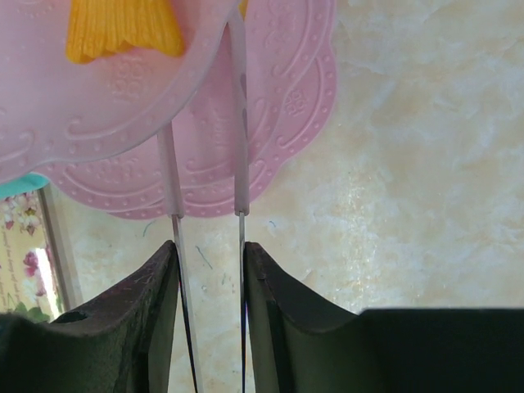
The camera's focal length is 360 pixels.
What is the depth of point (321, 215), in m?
0.289
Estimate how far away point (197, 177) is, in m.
0.179
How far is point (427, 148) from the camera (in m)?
0.271
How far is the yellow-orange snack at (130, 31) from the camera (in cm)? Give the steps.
Physical size ~ 2.9 cm
Endpoints: (68, 31), (180, 31)
Size in pixels = 180 - 68 = 112 px
Distance = focal length * physical size / size in pixels = 360 * 2.9 / 112 = 9.3 cm
